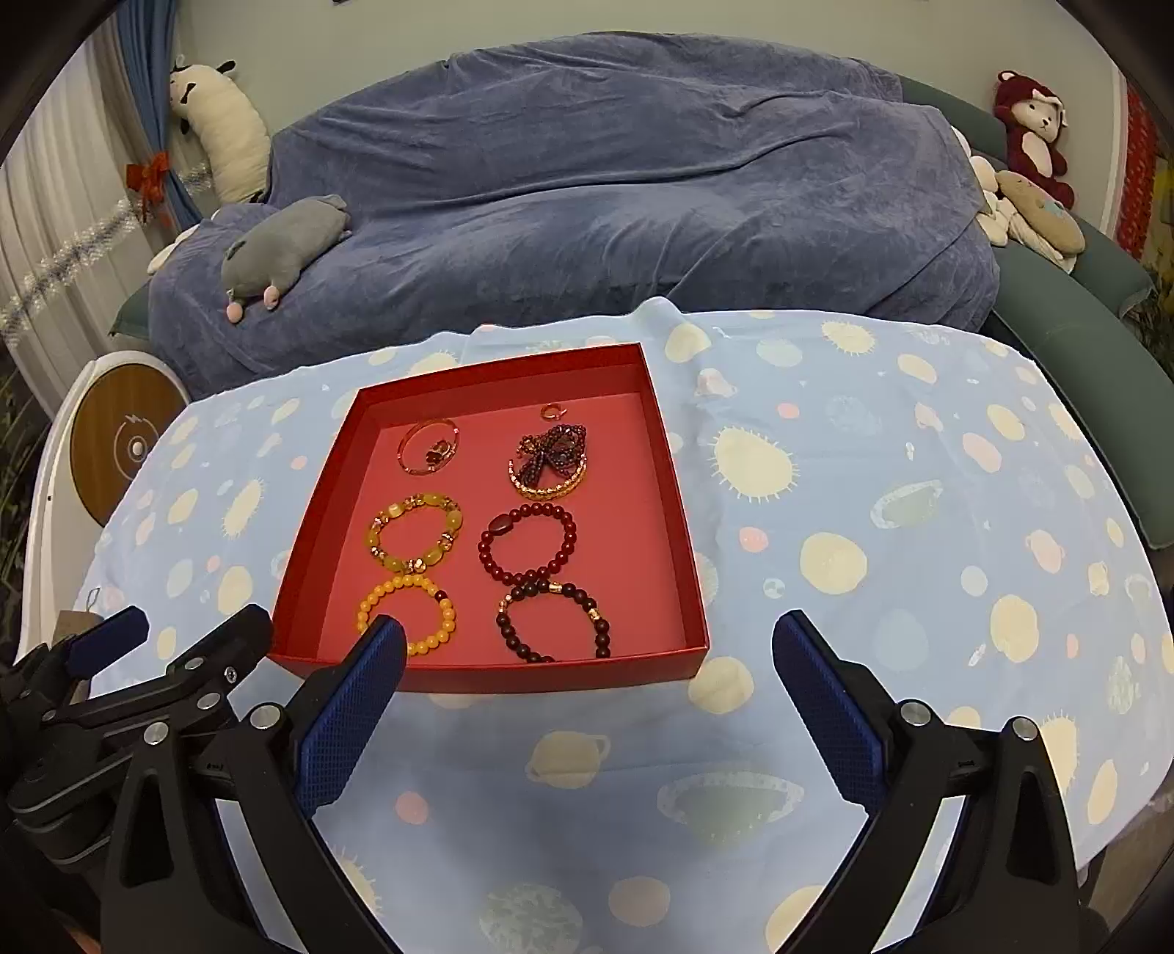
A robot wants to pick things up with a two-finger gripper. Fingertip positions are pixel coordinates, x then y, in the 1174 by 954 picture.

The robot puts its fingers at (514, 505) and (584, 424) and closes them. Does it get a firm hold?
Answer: Yes

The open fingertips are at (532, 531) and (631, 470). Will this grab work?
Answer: No

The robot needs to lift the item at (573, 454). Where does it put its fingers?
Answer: [[503, 490], [597, 437]]

